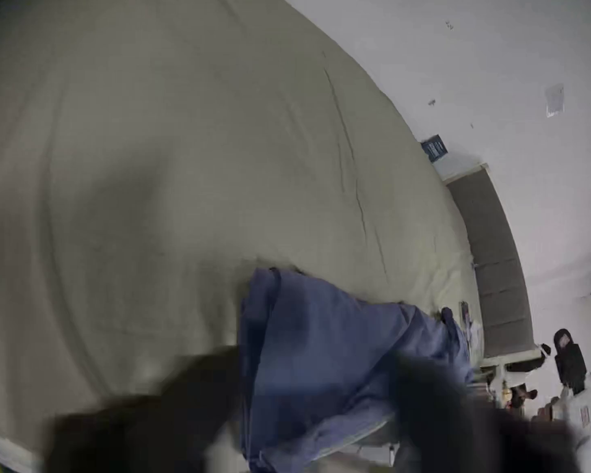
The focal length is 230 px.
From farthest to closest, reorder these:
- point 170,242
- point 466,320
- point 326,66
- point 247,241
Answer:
point 466,320 → point 326,66 → point 247,241 → point 170,242

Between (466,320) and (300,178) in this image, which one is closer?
(300,178)

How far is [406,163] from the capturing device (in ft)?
1.861

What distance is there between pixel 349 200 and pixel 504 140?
62.42 inches

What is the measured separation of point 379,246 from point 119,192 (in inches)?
11.41

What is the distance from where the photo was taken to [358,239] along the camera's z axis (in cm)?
26.2

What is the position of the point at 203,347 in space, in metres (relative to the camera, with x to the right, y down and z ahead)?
(-0.055, 0.063, 0.117)

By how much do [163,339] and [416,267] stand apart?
0.412m

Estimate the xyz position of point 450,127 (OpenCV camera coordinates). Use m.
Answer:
(0.884, -0.663, 1.052)

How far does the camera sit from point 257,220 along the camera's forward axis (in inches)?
6.83

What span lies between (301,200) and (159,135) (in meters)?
0.134

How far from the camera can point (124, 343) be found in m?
0.089

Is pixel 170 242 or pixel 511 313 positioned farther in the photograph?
pixel 511 313

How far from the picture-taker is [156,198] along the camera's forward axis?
0.125m

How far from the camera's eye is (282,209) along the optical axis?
194 mm

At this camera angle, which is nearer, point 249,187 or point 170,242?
point 170,242

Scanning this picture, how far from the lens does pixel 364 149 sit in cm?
36.7

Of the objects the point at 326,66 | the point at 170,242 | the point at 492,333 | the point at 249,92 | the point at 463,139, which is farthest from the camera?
the point at 463,139

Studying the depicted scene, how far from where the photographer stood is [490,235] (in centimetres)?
93.3

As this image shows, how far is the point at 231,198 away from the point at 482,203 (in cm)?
141.4

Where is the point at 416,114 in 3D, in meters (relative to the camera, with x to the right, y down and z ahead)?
(0.639, -0.683, 1.040)

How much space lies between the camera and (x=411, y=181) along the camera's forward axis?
54.4 centimetres

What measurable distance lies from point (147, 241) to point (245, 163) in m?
0.099
